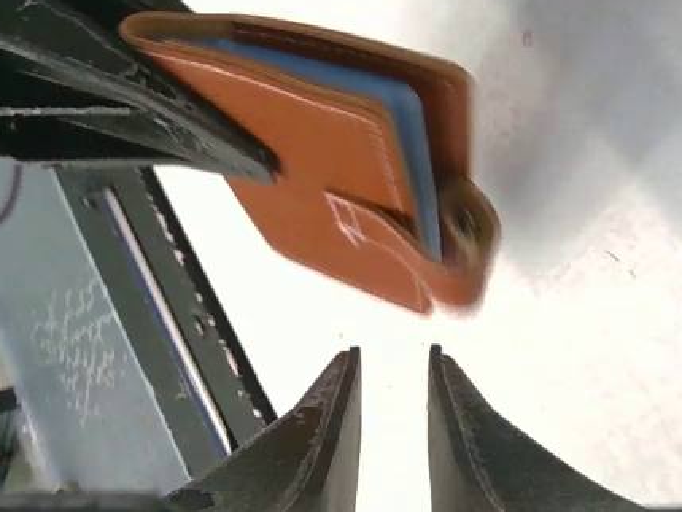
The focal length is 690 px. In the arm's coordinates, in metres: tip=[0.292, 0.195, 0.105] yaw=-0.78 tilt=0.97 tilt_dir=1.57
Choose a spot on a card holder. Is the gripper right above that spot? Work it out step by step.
Card holder: pixel (372, 212)
Where the gripper would land: (615, 286)
Error right in the picture ~ -0.031 m
Error up in the picture ~ 0.028 m
Picture right, in the arm's axes = (cos(yaw), sin(yaw)) = (cos(-0.78), sin(-0.78)) = (0.711, -0.703)
Picture up, in the arm's axes = (-sin(yaw), cos(yaw)) = (0.703, 0.711)
Move = error right * picture right + error up * picture up = -0.031 * (0.711, -0.703) + 0.028 * (0.703, 0.711) = (-0.002, 0.042) m
Goal = tip + move = (0.292, 0.195) + (-0.002, 0.042) = (0.290, 0.237) m
Length of the move = sqrt((-0.002)**2 + 0.042**2) = 0.042 m
Lined up (within 0.02 m)? 0.042 >= 0.02, so no
